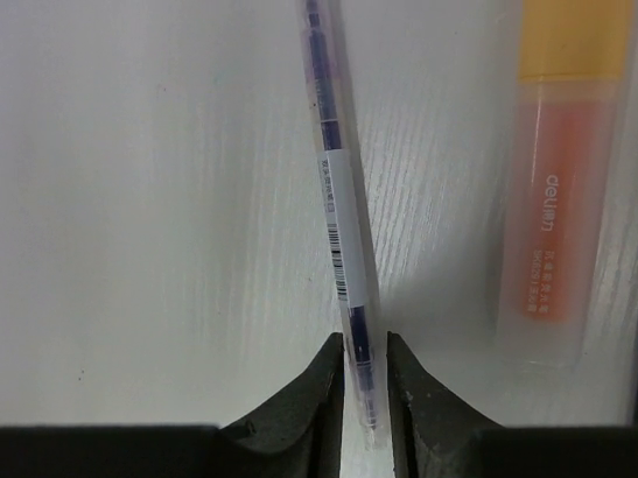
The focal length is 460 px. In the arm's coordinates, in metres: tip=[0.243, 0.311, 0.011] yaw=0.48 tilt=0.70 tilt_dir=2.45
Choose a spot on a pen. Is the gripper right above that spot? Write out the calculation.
Pen: pixel (320, 61)
Spot straight below the gripper: (366, 343)
Offset right in the image ≈ -0.014 m
Offset up in the image ≈ 0.087 m
Image right, in the arm's axes = (cos(yaw), sin(yaw)) = (cos(0.48), sin(0.48)) = (0.887, 0.462)
Image up, in the arm's axes = (-sin(yaw), cos(yaw)) = (-0.462, 0.887)
Move = offset right * image right + offset up * image up = -0.014 * (0.887, 0.462) + 0.087 * (-0.462, 0.887) = (-0.053, 0.071) m
Goal = tip + move = (0.243, 0.311) + (-0.053, 0.071) = (0.190, 0.382) m
Length of the move = sqrt((-0.053)^2 + 0.071^2) = 0.089 m
Lined up (within 0.02 m)? 0.089 >= 0.02, so no
